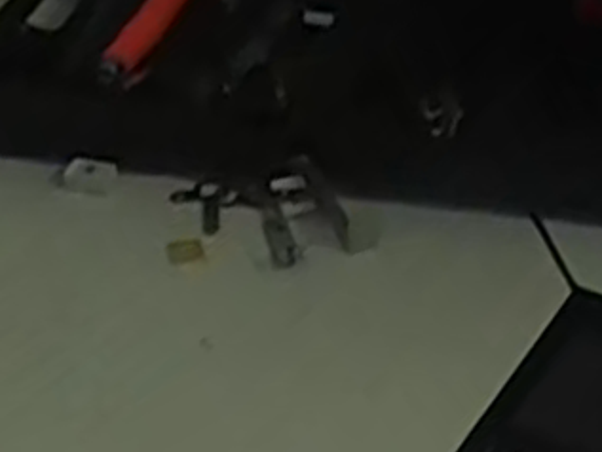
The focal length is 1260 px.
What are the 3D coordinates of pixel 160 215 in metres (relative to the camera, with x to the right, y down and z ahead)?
(-0.060, -0.004, 0.551)

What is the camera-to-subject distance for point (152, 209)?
554 mm

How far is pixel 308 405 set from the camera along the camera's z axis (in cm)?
45.3

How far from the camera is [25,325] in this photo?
498mm

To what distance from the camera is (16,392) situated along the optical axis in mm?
468

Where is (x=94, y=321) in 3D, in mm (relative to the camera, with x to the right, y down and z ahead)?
(-80, 38, 499)

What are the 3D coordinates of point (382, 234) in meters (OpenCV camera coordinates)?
(0.034, 0.004, 0.529)

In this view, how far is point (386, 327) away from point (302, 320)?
1.29 inches

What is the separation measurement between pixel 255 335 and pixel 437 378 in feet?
0.243

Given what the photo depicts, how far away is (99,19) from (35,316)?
182 millimetres

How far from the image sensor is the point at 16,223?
546 mm

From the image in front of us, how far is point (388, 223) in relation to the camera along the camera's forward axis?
1.752ft

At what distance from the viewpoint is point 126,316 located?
0.501 m

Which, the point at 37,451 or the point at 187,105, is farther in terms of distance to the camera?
the point at 187,105

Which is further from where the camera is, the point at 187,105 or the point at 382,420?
the point at 187,105

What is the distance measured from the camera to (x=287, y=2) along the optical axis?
25.76 inches

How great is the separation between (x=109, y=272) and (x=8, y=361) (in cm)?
6.1

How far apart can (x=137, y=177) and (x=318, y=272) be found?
105 mm

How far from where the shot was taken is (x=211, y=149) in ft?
1.896

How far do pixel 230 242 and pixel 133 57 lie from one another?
0.358 feet
